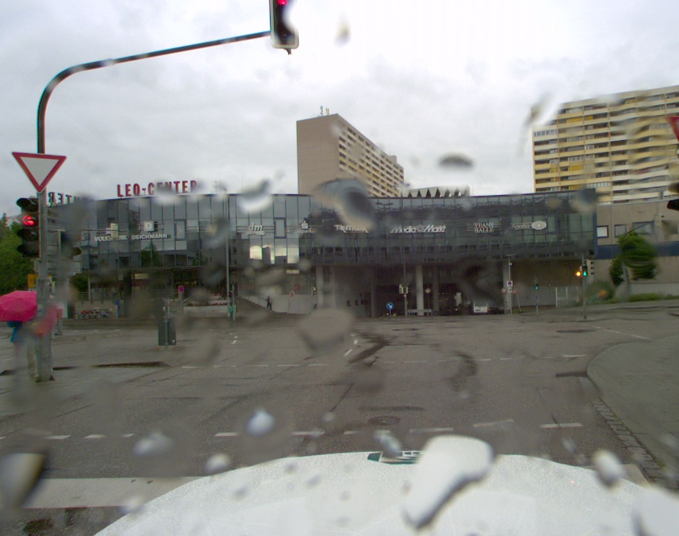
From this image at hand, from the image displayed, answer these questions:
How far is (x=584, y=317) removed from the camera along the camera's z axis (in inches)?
807

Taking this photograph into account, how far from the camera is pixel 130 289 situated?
50.2m

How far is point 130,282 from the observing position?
50.2 m

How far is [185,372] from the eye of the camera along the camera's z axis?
9378 mm

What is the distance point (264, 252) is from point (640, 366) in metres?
39.8

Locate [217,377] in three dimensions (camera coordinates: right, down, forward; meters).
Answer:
(-2.21, 2.01, 8.40)

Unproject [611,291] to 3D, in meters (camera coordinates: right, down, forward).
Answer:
(28.05, 2.32, 41.59)

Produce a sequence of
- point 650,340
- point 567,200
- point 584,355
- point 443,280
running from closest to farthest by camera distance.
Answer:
point 584,355 → point 650,340 → point 567,200 → point 443,280

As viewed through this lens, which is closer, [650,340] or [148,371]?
[148,371]

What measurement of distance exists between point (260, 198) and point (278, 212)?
7.37 feet

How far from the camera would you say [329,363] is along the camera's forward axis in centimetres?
967

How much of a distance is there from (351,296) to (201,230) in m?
18.8

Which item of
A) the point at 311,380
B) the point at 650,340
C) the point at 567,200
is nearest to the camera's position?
the point at 311,380

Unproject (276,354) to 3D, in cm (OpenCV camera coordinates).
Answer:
(-162, 226, 1175)

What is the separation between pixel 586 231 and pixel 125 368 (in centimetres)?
4524

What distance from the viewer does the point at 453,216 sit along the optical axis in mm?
46559

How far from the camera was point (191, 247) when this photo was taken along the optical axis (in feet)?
148

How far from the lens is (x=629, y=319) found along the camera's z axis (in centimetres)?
1852

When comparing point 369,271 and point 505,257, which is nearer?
point 505,257

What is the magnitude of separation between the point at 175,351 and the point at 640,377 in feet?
35.2

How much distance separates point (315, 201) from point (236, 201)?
25.2 ft

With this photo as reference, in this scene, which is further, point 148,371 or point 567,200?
point 567,200

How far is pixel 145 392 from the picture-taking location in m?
7.40
